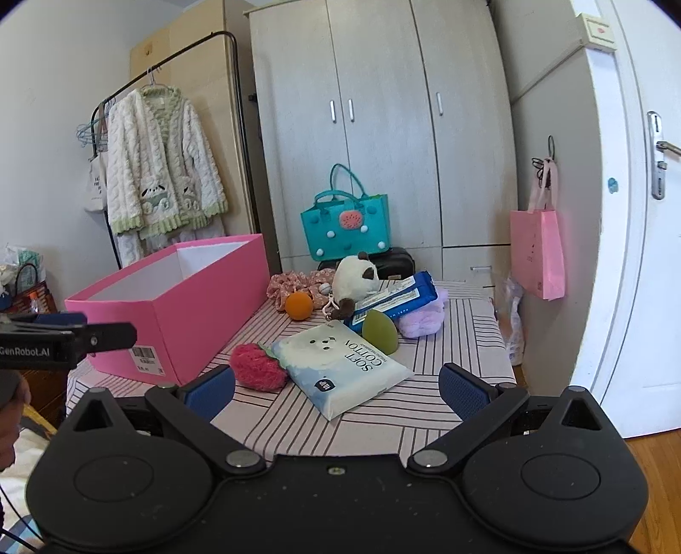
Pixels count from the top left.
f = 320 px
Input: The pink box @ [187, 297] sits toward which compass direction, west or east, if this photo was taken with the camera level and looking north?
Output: west
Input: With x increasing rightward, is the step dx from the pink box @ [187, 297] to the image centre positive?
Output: yes
